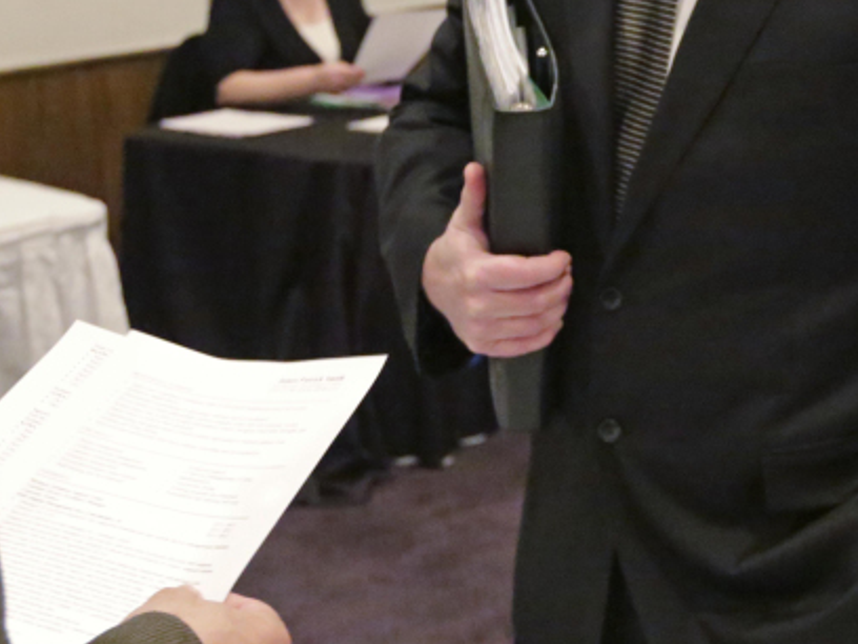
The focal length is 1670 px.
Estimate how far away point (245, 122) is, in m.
4.035
